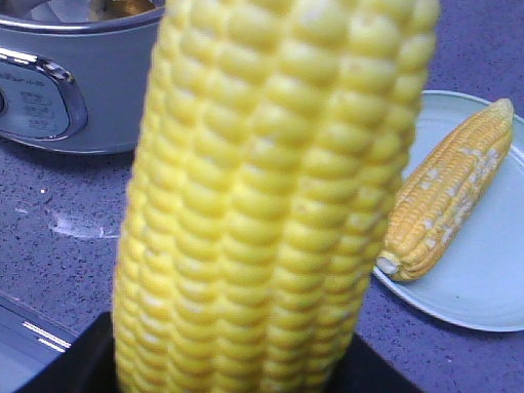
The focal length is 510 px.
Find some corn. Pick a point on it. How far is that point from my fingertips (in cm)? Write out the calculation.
Where the fingertips would meet: at (226, 351), depth ≈ 12.0 cm
Corn: at (281, 110), depth ≈ 7.0 cm
Forward = object depth - fingertip depth = 7.0 - 12.0 = -5.0 cm
Right of the fingertips ≈ 0.8 cm
Down from the fingertips ≈ -4.6 cm
Straight-line distance = √(forward² + right² + down²) = √((-5.0)² + 0.8² + (-4.6)²) = 6.8 cm
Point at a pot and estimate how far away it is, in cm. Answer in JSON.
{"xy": [49, 70], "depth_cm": 28.1}
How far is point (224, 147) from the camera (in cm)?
7.4
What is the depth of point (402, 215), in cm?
33.7
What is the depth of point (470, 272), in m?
0.370
